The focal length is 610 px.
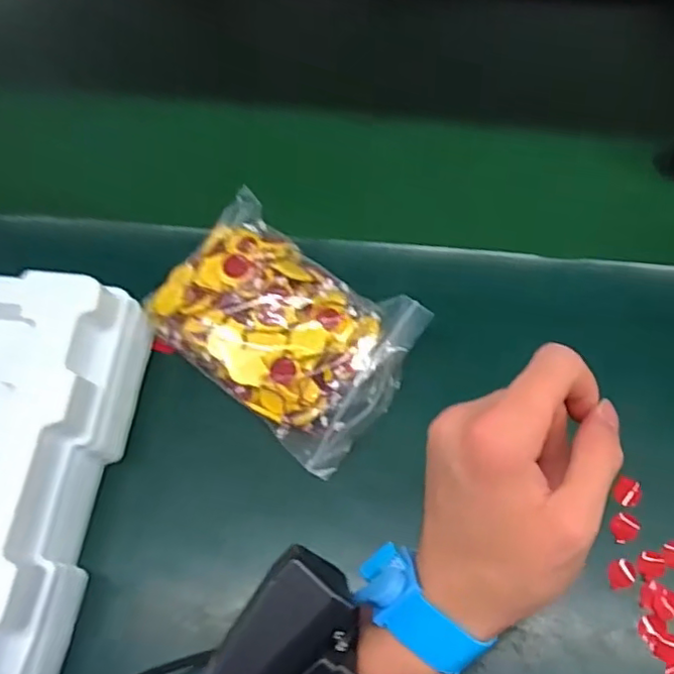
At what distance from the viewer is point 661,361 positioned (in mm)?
354

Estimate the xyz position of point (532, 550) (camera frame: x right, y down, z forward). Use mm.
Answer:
(72, 78, 205)

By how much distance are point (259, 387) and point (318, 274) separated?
83 mm

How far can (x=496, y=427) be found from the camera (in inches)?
8.33

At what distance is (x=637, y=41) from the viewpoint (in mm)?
708

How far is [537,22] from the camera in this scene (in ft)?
2.46

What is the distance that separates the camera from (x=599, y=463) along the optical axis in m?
0.22

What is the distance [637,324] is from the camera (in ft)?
1.22

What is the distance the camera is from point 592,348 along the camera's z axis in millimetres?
367

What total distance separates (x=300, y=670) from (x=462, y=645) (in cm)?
6.3

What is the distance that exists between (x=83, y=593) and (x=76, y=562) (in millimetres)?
18

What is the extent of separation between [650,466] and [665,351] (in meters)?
0.08

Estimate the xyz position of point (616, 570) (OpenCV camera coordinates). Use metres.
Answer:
(0.155, 0.130, 0.300)

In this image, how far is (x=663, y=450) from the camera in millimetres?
327

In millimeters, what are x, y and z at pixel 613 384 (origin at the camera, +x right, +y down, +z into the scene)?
(173, 30, 353)

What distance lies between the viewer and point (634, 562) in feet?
0.98

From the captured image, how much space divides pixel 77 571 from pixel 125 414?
91 millimetres

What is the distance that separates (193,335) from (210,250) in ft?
0.17
